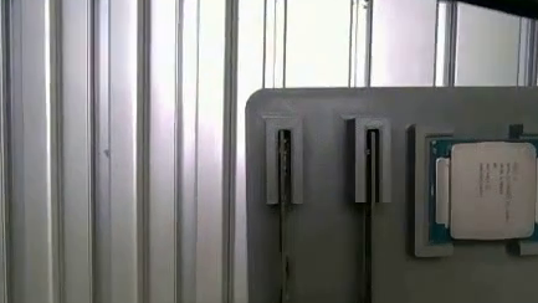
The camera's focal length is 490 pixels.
Prompt: how wide the square silver processor at (492, 173) is?
a) 2.1 cm
b) 3.8 cm
Response: b) 3.8 cm

